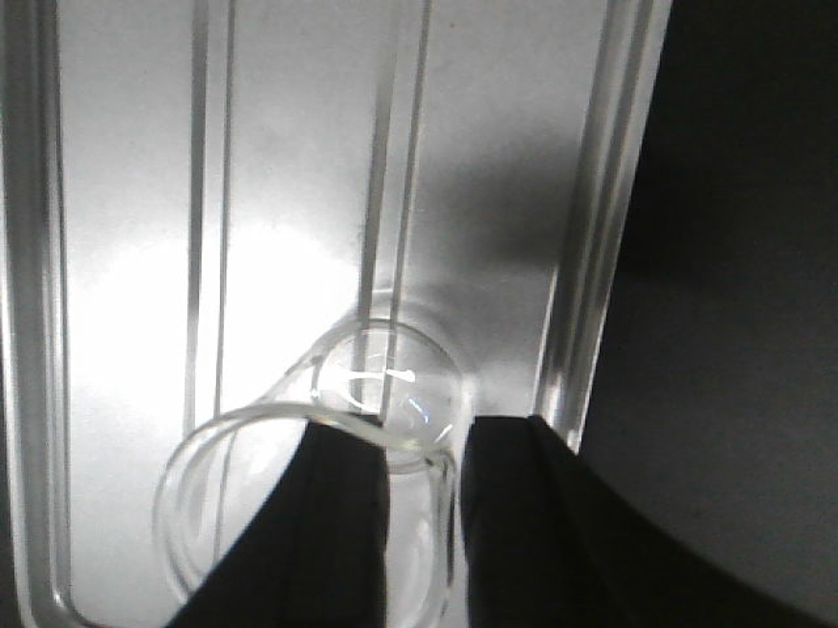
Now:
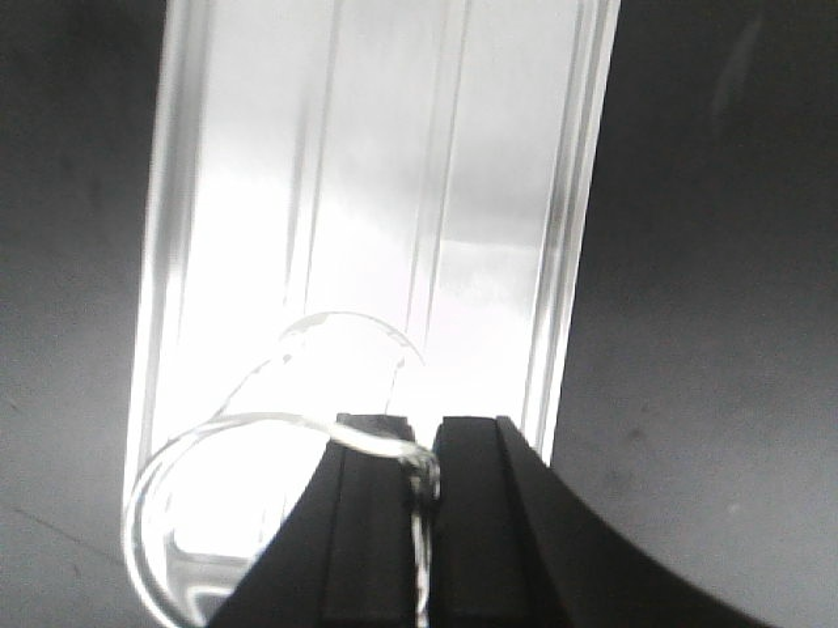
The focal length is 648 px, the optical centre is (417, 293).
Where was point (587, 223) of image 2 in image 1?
[626, 247]
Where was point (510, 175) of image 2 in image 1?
[507, 171]
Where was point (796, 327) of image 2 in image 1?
out of view
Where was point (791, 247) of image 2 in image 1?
out of view
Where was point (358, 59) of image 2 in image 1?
out of view
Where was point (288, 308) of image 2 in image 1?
[195, 351]
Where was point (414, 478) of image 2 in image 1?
on the gripper
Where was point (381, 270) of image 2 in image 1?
[318, 306]
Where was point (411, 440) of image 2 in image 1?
on the gripper
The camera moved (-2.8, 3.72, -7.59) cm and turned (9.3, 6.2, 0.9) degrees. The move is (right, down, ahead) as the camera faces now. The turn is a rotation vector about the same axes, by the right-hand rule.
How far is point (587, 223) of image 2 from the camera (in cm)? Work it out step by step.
In image 1: (626, 247)
Lens distortion: small
Corrected for the turn = (626, 247) rotated by (-9.3, -6.2, -0.9) degrees = (551, 350)
Shift in y = 350 − 223 = 127 px
Pixels from centre = 350 − 293 = 57 px
Depth = (focal length × move down − pixels from centre × move ahead) / shift = (648 × 3.72 − 57 × (-7.59)) / 127 = (2410.56 − (-432.63)) / 127 = 2843.19 / 127 = 22.4 cm
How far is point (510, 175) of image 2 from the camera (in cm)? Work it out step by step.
In image 1: (507, 171)
Lens distortion: small
Corrected for the turn = (507, 171) rotated by (-9.3, -6.2, -0.9) degrees = (434, 277)
Shift in y = 277 − 175 = 102 px
Pixels from centre = 277 − 293 = -16 px
Depth = (focal length × move down − pixels from centre × move ahead) / shift = (648 × 3.72 − (-16) × (-7.59)) / 102 = (2410.56 − 121.44) / 102 = 2289.12 / 102 = 22.4 cm
